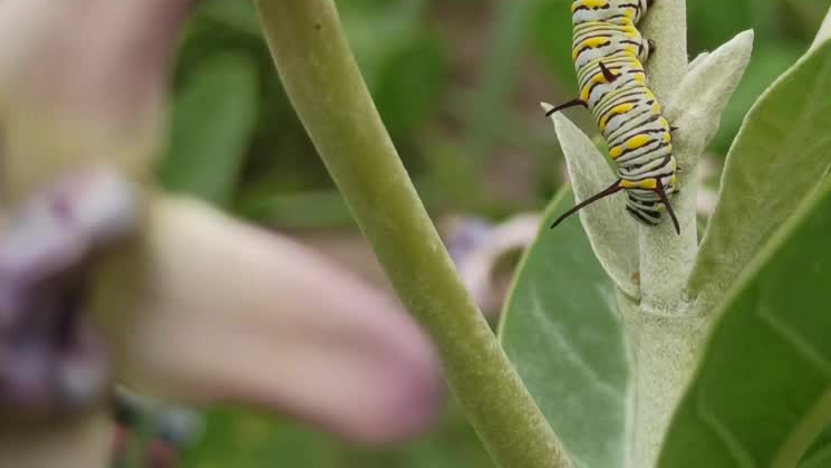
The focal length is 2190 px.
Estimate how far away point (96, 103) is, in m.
0.116
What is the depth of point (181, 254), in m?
0.116
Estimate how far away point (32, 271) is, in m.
0.115
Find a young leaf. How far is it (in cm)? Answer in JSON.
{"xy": [571, 344], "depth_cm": 18.5}
